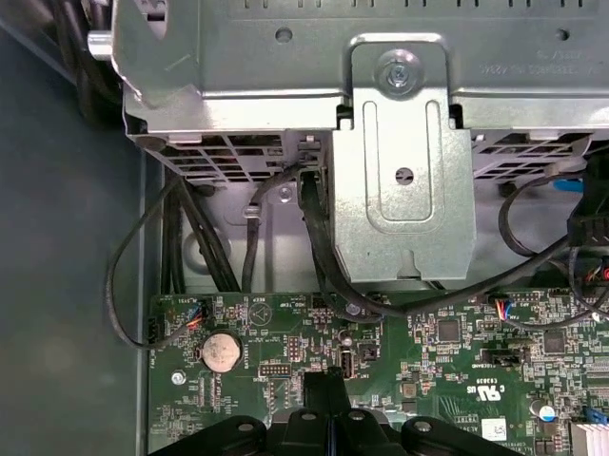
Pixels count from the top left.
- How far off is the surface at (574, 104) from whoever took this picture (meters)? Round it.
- ~0.13 m
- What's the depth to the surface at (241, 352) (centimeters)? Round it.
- ~20 cm
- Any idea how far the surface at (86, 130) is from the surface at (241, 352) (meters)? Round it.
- ~0.13 m
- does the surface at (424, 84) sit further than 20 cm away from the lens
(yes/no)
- No
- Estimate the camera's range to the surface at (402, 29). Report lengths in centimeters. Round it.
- ~13 cm
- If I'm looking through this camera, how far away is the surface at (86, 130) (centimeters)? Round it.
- ~15 cm
